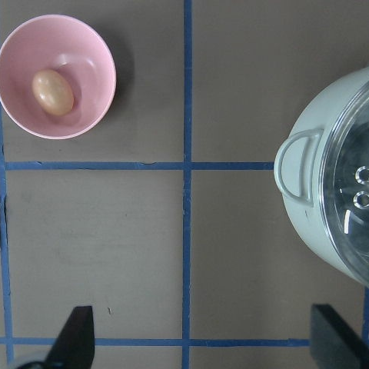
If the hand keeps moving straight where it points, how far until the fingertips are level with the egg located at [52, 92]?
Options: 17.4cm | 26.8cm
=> 26.8cm
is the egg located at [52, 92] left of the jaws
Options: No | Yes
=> Yes
